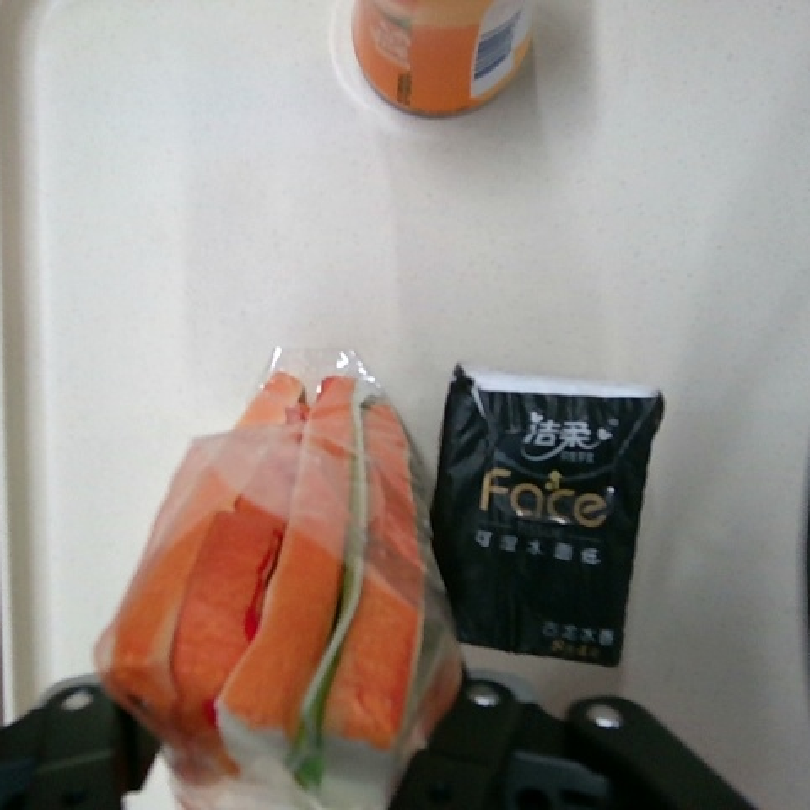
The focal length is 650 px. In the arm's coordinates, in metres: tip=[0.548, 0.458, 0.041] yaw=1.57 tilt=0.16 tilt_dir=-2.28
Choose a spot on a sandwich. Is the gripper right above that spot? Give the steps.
Sandwich: pixel (286, 583)
Going straight down, the gripper lands at: (302, 629)
Offset right in the picture ≈ 0.008 m (measured in the arm's xy plane; from this camera angle, the point appears left of the landing spot)
Offset up in the picture ≈ 0.026 m
Picture right, in the arm's axes = (cos(yaw), sin(yaw)) = (cos(1.57), sin(1.57)) = (0.001, 1.000)
Picture up, in the arm's axes = (-sin(yaw), cos(yaw)) = (-1.000, 0.001)
Move = offset right × picture right + offset up × picture up = 0.008 × (0.001, 1.000) + 0.026 × (-1.000, 0.001) = (-0.026, 0.008) m
Goal = tip + move = (0.548, 0.458) + (-0.026, 0.008) = (0.522, 0.466) m
Distance to move = √((-0.026)² + 0.008²) = 0.027 m
Lined up (within 0.02 m)? 0.027 ≥ 0.02, so no
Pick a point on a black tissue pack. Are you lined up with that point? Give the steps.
Black tissue pack: pixel (550, 507)
Going straight down, the gripper lands at: (302, 629)
Offset right in the picture ≈ 0.061 m
Offset up in the picture ≈ 0.027 m
Picture right, in the arm's axes = (cos(yaw), sin(yaw)) = (cos(1.57), sin(1.57)) = (0.001, 1.000)
Picture up, in the arm's axes = (-sin(yaw), cos(yaw)) = (-1.000, 0.001)
Move = offset right × picture right + offset up × picture up = 0.061 × (0.001, 1.000) + 0.027 × (-1.000, 0.001) = (-0.027, 0.061) m
Goal = tip + move = (0.548, 0.458) + (-0.027, 0.061) = (0.521, 0.519) m
Distance to move = √((-0.027)² + 0.061²) = 0.067 m
Lined up (within 0.02 m)? 0.067 ≥ 0.02, so no
